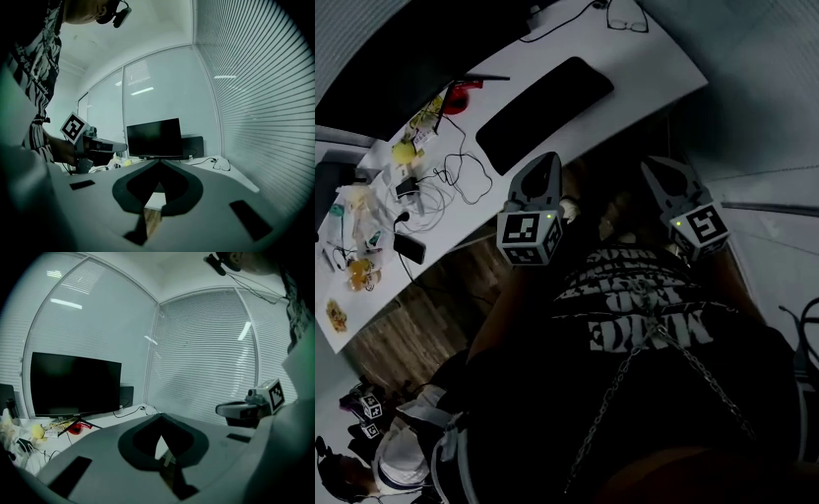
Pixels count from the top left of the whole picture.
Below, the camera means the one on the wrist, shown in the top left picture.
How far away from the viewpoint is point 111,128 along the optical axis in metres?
1.18

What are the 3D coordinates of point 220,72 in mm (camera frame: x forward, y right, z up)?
(527, 621, 526)

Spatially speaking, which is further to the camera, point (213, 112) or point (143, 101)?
point (143, 101)

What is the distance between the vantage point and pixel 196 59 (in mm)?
792

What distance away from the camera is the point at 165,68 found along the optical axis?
923 mm

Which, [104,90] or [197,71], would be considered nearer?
[197,71]

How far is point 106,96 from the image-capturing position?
1254 millimetres

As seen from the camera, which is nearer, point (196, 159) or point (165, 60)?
point (196, 159)

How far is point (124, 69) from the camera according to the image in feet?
3.77

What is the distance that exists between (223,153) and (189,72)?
1.12m

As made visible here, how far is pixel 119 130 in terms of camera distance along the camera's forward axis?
3.666 ft

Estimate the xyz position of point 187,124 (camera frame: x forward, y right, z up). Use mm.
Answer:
(856, 341, -10)

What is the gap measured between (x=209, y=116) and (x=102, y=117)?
70.66 inches

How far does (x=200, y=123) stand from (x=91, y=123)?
219.1 centimetres

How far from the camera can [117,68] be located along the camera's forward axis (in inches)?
46.78

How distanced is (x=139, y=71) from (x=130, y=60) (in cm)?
39.6

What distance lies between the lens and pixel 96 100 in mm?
1370

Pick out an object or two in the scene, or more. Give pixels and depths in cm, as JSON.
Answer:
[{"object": "monitor", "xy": [153, 138], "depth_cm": 76.9}]
